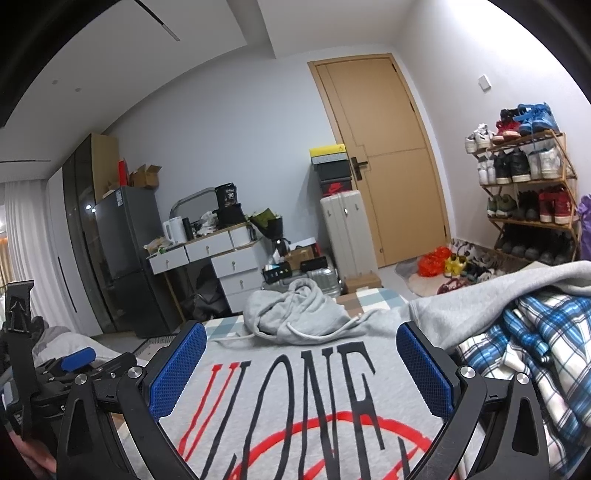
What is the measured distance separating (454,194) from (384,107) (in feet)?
3.323

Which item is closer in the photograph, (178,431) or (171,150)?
(178,431)

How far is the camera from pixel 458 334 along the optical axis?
24.2 cm

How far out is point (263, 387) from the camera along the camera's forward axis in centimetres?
34.2

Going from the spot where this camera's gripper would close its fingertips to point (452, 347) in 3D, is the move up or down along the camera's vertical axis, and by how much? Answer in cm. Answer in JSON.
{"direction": "down", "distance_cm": 8.4}

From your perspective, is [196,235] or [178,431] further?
[196,235]

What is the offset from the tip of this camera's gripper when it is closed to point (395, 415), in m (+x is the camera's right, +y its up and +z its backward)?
(0.115, -0.167, -0.090)

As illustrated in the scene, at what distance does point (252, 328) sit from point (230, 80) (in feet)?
7.310

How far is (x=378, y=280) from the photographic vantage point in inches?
52.57

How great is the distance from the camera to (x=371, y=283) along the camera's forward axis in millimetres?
1339

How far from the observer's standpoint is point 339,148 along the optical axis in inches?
57.12

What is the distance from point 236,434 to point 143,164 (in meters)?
2.518

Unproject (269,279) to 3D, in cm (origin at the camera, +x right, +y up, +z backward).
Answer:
(-19.9, -13.9, -132.0)

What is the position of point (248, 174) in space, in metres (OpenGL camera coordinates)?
(-0.469, 0.691, -1.832)

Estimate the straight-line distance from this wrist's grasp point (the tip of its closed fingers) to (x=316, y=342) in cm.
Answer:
34.0

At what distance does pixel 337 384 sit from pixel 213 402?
0.217 meters

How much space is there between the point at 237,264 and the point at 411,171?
5.437ft

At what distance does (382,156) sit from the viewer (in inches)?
69.59

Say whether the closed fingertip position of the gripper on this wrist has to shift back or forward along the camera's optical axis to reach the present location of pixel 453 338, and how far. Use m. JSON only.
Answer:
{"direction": "forward", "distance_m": 0.113}

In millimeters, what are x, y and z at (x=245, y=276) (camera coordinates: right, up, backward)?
(-412, -150, -1572)

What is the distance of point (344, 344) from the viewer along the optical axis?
41.2 centimetres

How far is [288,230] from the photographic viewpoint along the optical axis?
193.2cm

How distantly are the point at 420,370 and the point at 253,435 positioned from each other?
0.919 ft

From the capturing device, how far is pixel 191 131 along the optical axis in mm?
1735
